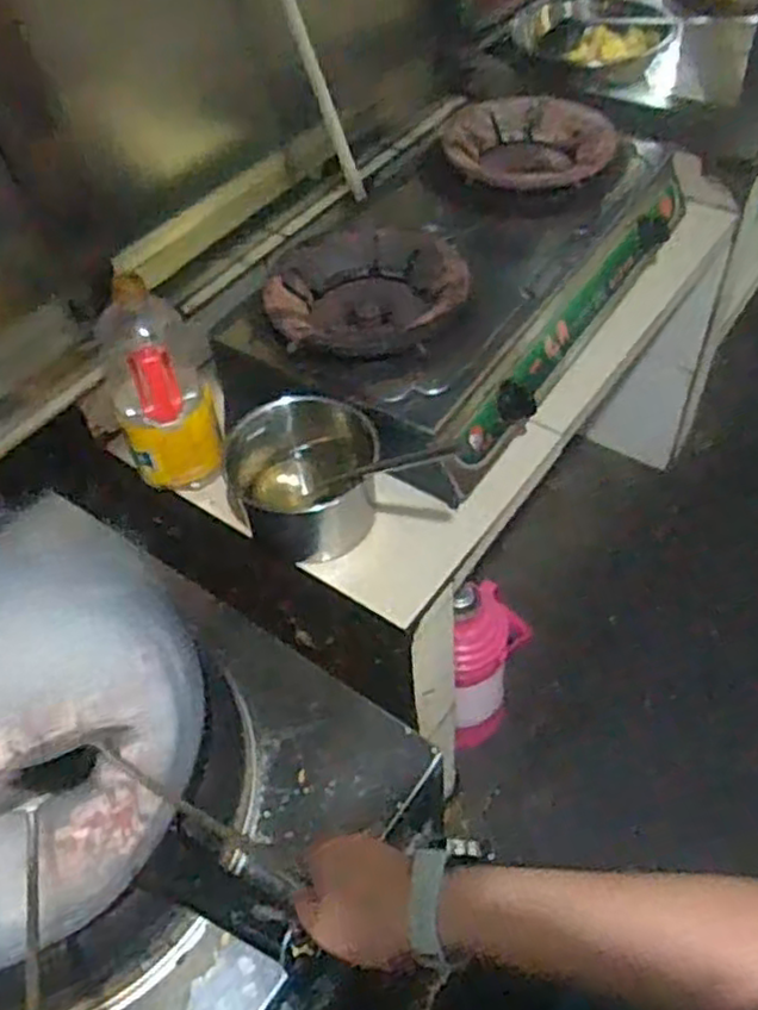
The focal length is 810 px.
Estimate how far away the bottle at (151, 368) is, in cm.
94.2
